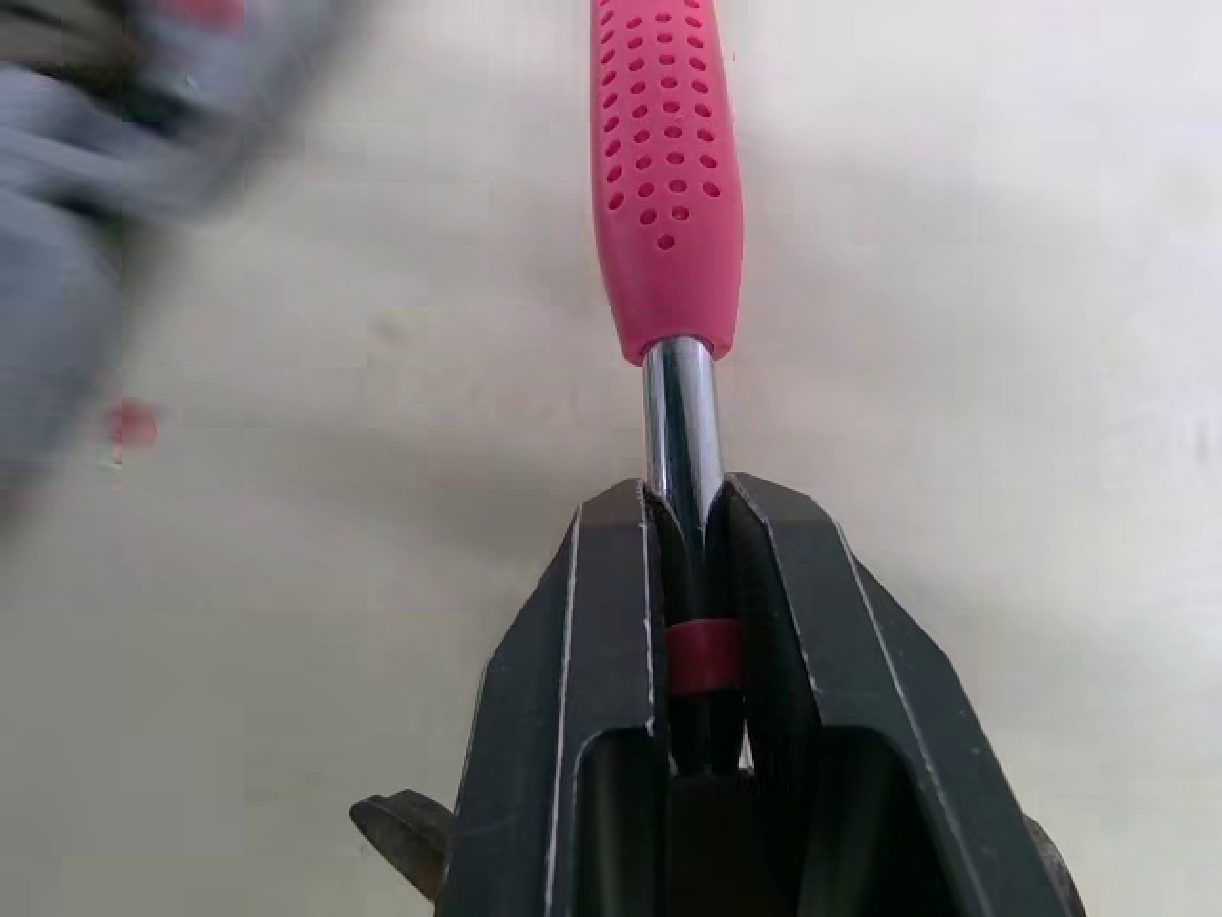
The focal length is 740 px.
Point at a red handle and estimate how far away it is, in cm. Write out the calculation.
Pixel: (669, 195)
Edges: (595, 183), (738, 177)
Span in pixels = √((738 − 595)² + (183 − 177)²) = 143 px
Actual span ≈ 2.1 cm
Distance = focal length × actual span ÷ span in pixels = 740 × 2.1 ÷ 143 = 10.9 cm
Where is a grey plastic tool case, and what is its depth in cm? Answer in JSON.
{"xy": [90, 170], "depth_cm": 13.7}
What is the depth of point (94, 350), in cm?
12.7
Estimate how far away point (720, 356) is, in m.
0.102
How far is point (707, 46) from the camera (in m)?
0.118
